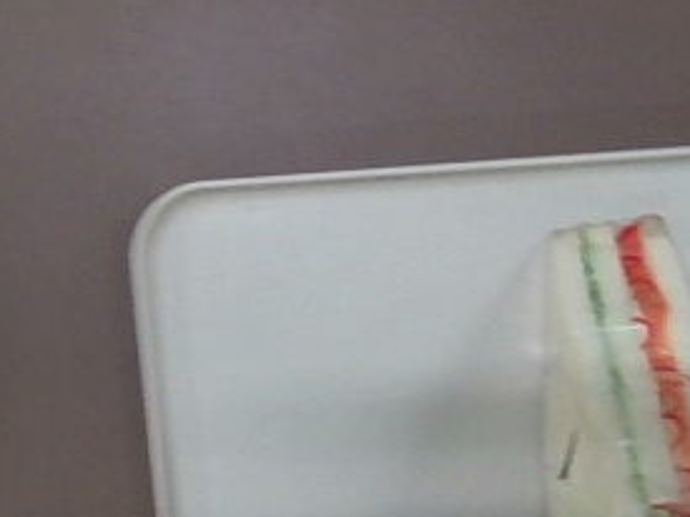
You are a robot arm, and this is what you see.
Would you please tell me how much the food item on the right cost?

I'm sorry, but I can't tell its price from this photo.

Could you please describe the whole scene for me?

A pale, whitish tray with a raised rim and a rounded corner rests on a plain brownish-grey surface. At the right edge of the photo, partly cut off, is what looks like a wrapped sandwich with white layers and green and red fillings. The rest of the visible tray is empty apart from a soft shadow.

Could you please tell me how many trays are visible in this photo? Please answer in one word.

One

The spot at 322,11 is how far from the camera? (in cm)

42.9 centimetres

